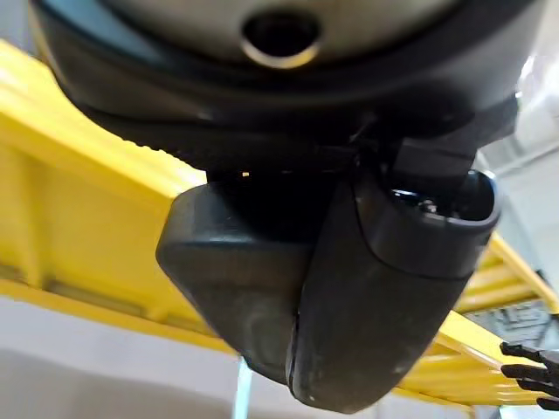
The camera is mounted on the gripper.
(1) Which is nearer to us in this shot, the spot at (73, 115) or the spot at (336, 109)?
Solution: It's the spot at (336, 109).
(2) Give me the range from the camera to the spot at (410, 203).
Solution: The camera is 2.6 in from the spot at (410, 203).
(3) which is nearer, the spot at (98, 60) or the spot at (404, 287)
Solution: The closer one is the spot at (98, 60).
(4) Check: the spot at (130, 117) nearer than 5.3 in to camera?
Solution: yep
(5) In three-dimensional space, how far apart are the spot at (98, 60) and the spot at (404, 287)?
Solution: The distance is about 3.2 in.
